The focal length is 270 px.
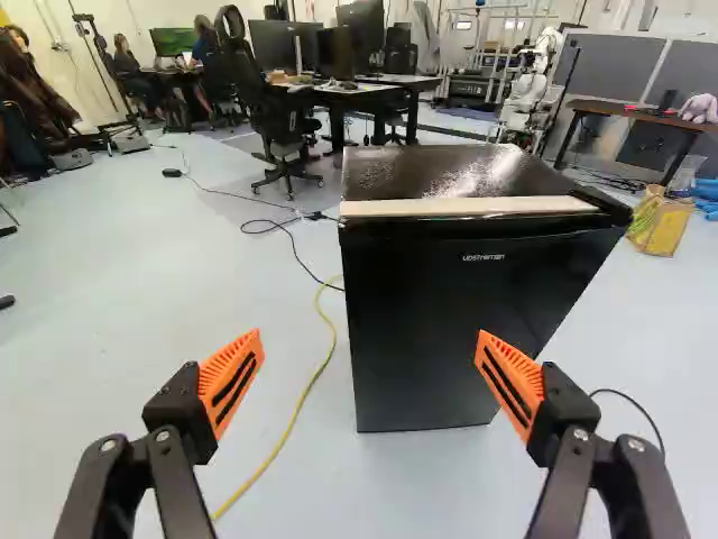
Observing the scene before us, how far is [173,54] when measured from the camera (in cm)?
345.7

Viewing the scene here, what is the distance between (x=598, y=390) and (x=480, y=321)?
0.877m

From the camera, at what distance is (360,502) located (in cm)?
74.4

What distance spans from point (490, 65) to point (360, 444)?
651.8cm

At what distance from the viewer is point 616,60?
7.665 feet

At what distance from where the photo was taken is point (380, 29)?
1931 mm

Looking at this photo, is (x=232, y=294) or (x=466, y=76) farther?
(x=466, y=76)

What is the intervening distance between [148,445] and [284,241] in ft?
5.801

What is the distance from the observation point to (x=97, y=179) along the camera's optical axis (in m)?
2.759

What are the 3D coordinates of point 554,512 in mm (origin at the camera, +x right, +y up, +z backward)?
(56, -71, -79)

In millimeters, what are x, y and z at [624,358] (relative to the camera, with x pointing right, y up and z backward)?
(1080, -340, -1117)

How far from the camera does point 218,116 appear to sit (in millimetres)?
4389

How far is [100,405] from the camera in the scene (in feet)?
3.106

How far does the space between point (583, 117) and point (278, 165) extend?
3102 millimetres

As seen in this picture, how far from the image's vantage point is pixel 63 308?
133.1 cm

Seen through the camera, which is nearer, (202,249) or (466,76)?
(202,249)

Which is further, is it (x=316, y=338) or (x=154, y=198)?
(x=154, y=198)

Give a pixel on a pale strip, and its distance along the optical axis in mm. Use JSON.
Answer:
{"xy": [471, 207], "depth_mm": 433}
